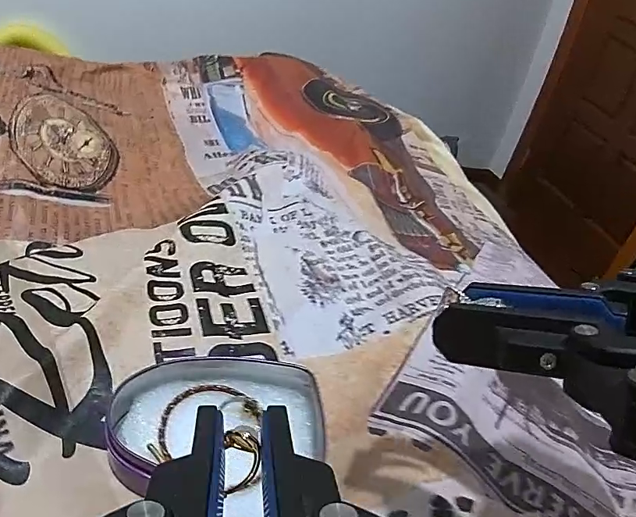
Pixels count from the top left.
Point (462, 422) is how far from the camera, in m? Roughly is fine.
0.23 m
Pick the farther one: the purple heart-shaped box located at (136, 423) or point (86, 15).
Point (86, 15)
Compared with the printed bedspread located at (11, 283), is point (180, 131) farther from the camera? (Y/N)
Y
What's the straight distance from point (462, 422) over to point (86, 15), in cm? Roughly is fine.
132 cm
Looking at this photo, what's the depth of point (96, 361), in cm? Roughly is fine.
23 cm
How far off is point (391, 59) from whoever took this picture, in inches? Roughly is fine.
65 in
